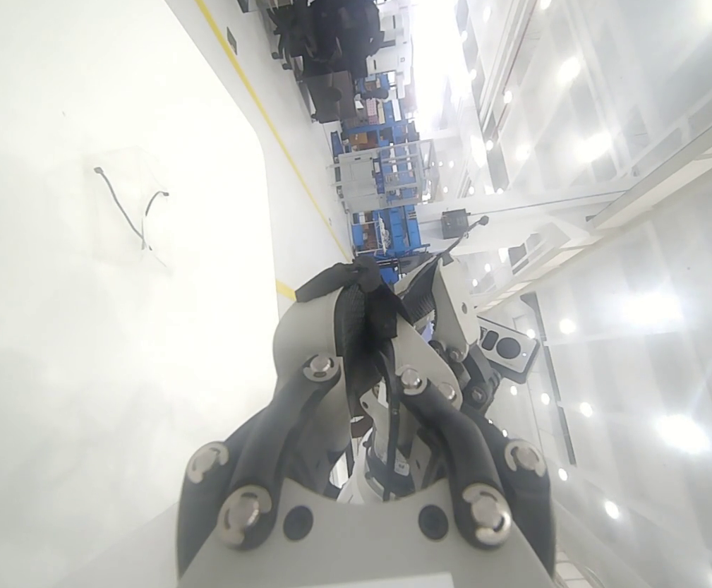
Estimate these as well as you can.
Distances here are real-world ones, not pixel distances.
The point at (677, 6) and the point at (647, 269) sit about three hundred fifteen centimetres from each other.
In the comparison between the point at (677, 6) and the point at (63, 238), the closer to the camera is the point at (63, 238).
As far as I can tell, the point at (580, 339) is five hundred fifty centimetres from the camera.
